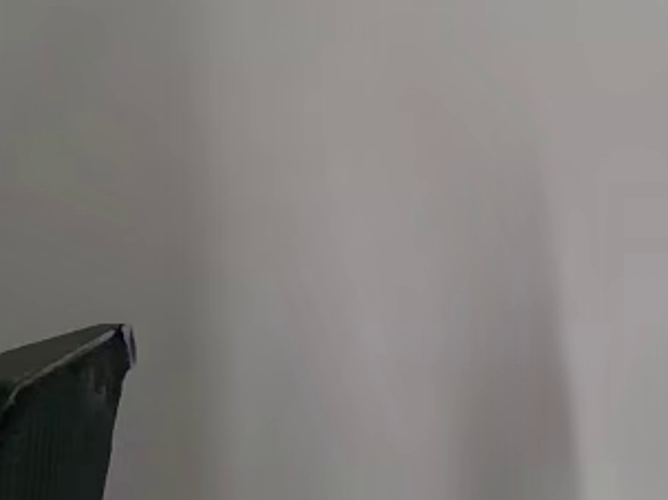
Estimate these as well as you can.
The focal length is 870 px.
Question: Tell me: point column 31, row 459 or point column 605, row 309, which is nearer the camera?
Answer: point column 31, row 459

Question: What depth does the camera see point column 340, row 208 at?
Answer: roughly 13.8 centimeters

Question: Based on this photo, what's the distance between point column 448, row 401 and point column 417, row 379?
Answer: roughly 0.6 centimeters

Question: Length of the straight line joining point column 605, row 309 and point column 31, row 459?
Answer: roughly 9.3 centimeters

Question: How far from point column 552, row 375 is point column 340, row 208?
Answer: roughly 4.2 centimeters

